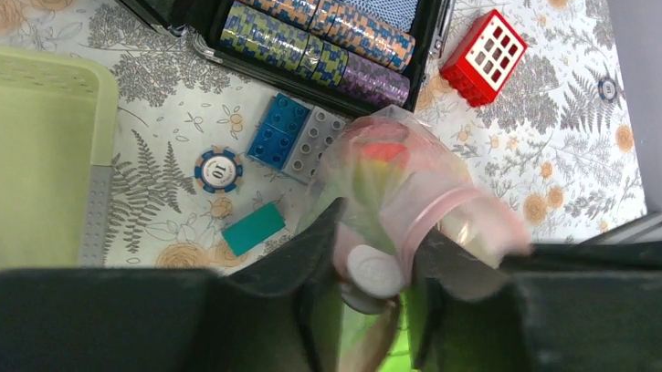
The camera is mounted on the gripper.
1. To nest the red block located at (481, 64) onto the teal block located at (260, 223), which horizontal direction must the red block located at (481, 64) move as the camera sees it: right or left?
Left.
2. If the red block located at (481, 64) were nudged away from the picture's centre line, which way would it travel, right or left?
Right.
